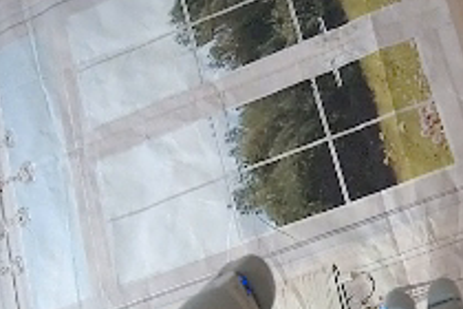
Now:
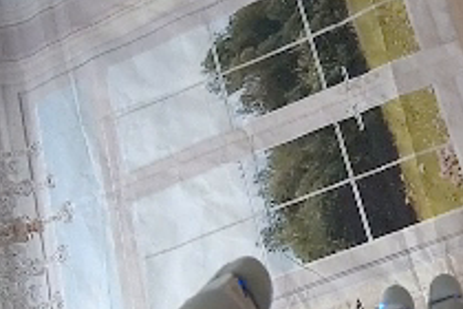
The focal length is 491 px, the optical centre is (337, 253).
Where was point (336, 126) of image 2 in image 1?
[312, 82]
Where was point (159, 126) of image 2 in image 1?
[124, 81]
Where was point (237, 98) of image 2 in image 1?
[207, 50]
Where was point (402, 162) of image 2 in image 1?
[381, 120]
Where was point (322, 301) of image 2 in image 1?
[297, 266]
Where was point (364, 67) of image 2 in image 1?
[343, 18]
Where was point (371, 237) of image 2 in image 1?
[348, 199]
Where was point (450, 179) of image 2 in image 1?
[432, 139]
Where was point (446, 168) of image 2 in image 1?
[427, 127]
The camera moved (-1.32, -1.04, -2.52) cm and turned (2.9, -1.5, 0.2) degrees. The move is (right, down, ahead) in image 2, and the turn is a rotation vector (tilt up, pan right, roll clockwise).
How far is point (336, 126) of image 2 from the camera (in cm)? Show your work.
Same point in image 1: (312, 82)
Lens distortion: small, but non-square pixels can throw off triangulation
Depth ~ 61.5 cm
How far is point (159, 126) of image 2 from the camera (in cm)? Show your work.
Same point in image 1: (124, 81)
Lens distortion: small, but non-square pixels can throw off triangulation
Depth ~ 66.4 cm
